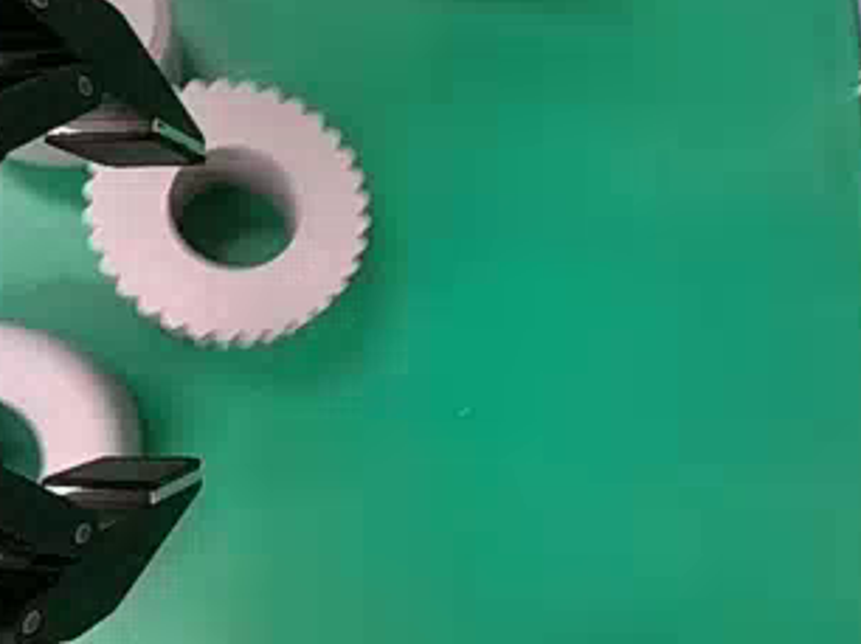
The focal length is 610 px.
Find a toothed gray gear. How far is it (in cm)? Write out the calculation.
Location: (220, 305)
Edges: (135, 304), (333, 129)
Size in pixels = √((333 − 135)² + (304 − 129)²) = 264 px
Real size ≈ 10.5 cm
Distance from the camera = focal length × real size ÷ size in pixels = 610 × 10.5 ÷ 264 = 24.3 cm
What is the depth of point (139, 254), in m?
0.224
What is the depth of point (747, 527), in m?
0.370
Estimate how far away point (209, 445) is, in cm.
27.3
